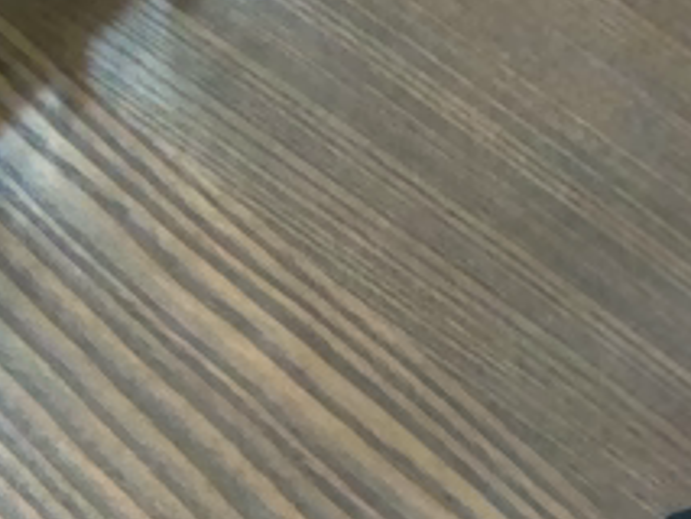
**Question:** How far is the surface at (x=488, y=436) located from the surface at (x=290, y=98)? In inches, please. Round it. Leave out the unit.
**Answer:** 4

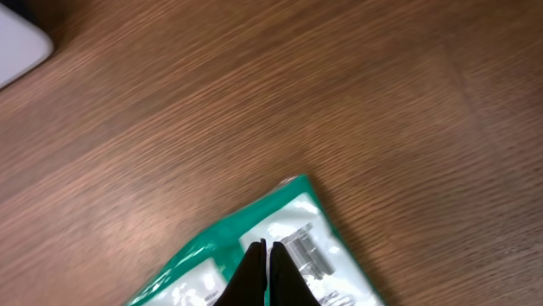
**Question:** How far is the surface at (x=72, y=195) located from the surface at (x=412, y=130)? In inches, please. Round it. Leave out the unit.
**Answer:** 9

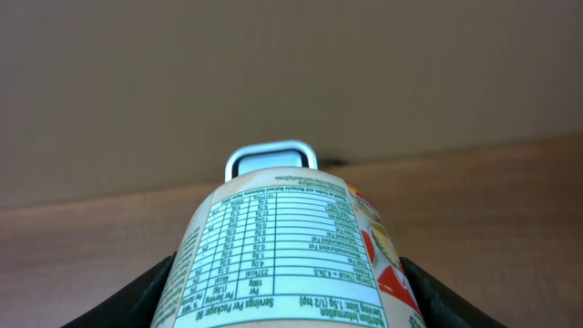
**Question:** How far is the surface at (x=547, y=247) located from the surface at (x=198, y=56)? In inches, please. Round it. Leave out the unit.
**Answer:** 15

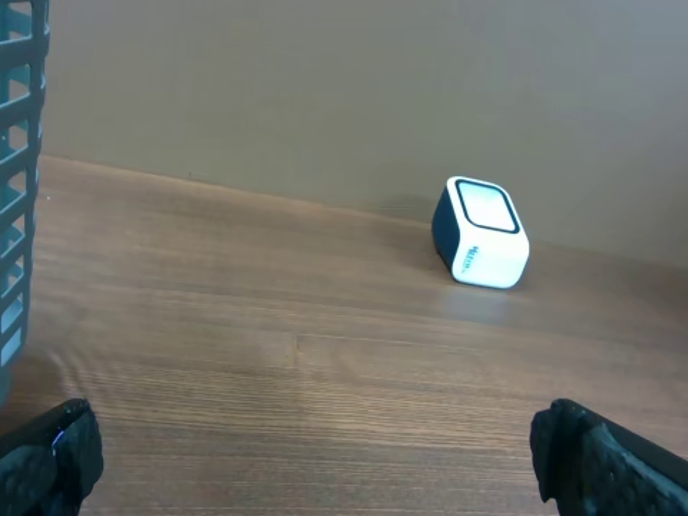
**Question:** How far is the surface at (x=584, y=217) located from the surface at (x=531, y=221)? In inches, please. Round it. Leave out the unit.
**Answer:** 3

